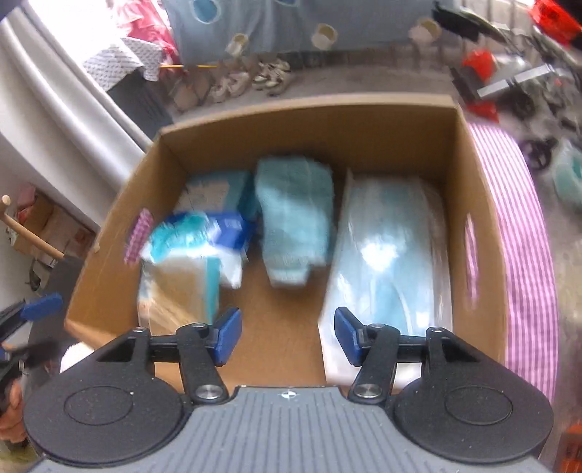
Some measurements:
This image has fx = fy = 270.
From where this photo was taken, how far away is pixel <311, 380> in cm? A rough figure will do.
That's 23 cm.
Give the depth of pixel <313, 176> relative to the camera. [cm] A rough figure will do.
That's 29 cm.
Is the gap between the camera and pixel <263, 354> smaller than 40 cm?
Yes.
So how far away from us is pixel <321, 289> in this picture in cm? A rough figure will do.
It's roughly 27 cm from the lens.
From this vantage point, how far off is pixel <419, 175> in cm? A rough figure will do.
Its depth is about 28 cm.
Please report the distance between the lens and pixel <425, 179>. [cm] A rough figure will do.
The depth is 28 cm.
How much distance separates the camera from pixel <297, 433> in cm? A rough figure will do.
Roughly 5 cm from the viewpoint.
